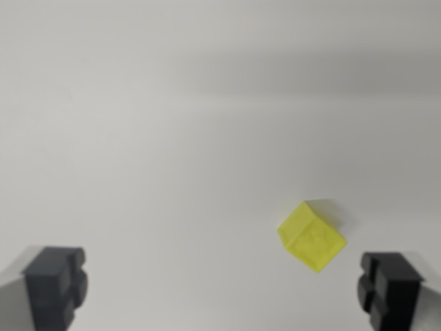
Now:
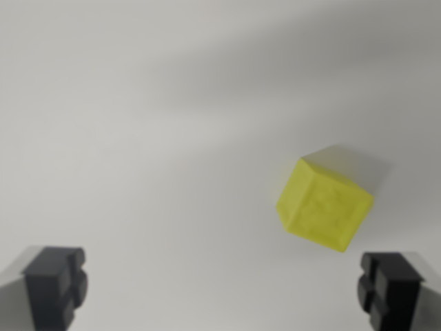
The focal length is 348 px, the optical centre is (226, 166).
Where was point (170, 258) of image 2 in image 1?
[190, 249]
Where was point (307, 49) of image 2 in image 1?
[328, 131]
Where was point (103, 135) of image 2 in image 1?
[173, 149]
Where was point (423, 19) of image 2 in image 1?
[406, 133]
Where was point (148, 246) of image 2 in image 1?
[177, 235]
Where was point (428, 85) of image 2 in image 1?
[399, 176]
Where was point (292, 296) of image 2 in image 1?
[269, 297]
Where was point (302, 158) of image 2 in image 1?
[304, 201]
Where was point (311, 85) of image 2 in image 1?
[324, 155]
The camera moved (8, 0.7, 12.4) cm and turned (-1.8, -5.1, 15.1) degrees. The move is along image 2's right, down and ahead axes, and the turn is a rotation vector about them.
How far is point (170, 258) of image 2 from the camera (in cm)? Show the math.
In image 1: (190, 249)
Lens distortion: small
With the camera's turn undone = (190, 249) rotated by (1.8, 5.1, -15.1) degrees = (242, 240)
Parallax in x = 242 - 170 = 72 px
Pixels from centre = 242 - 226 = 16 px
Depth = (focal length × move right - pixels from centre × move ahead) / parallax = (348 × 8 - 16 × 12.4) / 72 = (2784 - 198.4) / 72 = 2585.6 / 72 = 35.9 cm
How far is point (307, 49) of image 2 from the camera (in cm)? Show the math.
In image 1: (328, 131)
Lens distortion: small
With the camera's turn undone = (328, 131) rotated by (1.8, 5.1, -15.1) degrees = (348, 88)
Parallax in x = 348 - 307 = 41 px
Pixels from centre = 348 - 226 = 122 px
Depth = (focal length × move right - pixels from centre × move ahead) / parallax = (348 × 8 - 122 × 12.4) / 41 = (2784 - 1512.8) / 41 = 1271.2 / 41 = 31.0 cm
